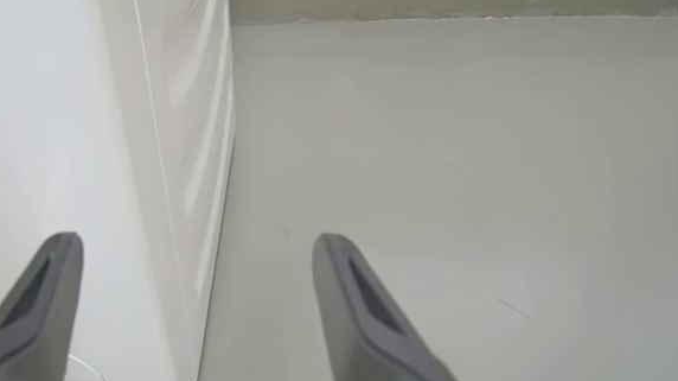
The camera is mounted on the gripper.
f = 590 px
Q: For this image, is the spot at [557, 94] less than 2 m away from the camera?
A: yes
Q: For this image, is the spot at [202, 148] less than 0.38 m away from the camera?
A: no
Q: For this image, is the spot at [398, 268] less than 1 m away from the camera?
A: yes
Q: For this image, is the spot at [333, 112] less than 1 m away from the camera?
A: yes
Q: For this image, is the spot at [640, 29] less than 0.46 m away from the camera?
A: no
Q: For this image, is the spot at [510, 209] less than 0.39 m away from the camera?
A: no
